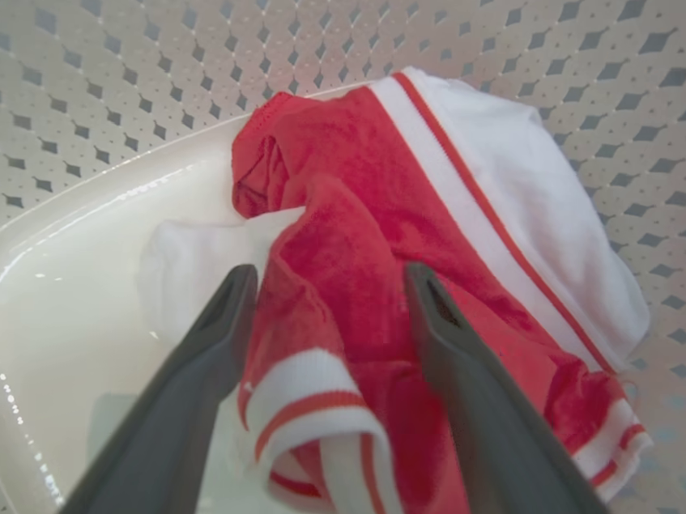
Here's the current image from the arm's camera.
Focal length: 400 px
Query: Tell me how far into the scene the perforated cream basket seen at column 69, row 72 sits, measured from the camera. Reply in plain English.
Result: Approximately 11.9 centimetres.
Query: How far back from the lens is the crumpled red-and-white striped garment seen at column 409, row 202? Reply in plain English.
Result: Roughly 13.3 centimetres from the viewpoint.
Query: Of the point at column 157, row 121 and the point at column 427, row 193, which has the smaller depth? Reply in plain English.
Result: The point at column 427, row 193, I think.
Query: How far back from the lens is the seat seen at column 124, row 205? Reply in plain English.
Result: I can't spot any seat.
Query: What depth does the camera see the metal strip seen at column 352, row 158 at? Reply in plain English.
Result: I'd need a view that shows the metal strip, and this one doesn't.
